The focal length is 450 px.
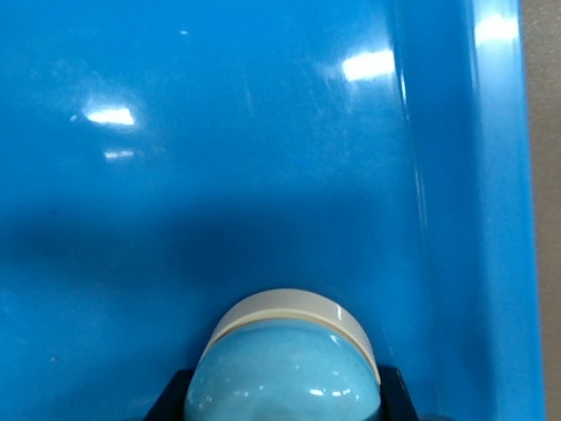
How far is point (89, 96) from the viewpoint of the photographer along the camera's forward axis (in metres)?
0.15

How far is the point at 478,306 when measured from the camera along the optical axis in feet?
0.39

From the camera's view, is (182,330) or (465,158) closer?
(465,158)

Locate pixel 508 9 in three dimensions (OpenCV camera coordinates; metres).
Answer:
(0.054, -0.048, 0.103)

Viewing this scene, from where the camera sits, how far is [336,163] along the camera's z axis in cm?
14.1

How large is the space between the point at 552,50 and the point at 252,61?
3.65 inches

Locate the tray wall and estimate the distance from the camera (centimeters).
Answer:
[464,177], 11.5 centimeters

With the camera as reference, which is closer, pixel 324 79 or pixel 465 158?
pixel 465 158

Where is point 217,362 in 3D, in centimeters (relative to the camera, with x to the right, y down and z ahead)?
(-1.8, 4.3, 12.6)

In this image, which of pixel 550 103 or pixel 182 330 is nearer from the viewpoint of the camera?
pixel 550 103

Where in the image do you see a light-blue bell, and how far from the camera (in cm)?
(285, 401), 11.7 cm

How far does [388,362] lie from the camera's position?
14.9 cm

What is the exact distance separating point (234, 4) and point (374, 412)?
0.415ft

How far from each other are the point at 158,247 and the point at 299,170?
53 millimetres

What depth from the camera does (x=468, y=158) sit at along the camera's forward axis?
113 mm

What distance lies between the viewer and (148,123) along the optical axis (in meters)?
0.14

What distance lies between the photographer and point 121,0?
0.460 feet

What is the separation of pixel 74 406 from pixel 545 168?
182 mm

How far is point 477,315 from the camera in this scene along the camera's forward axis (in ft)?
0.39
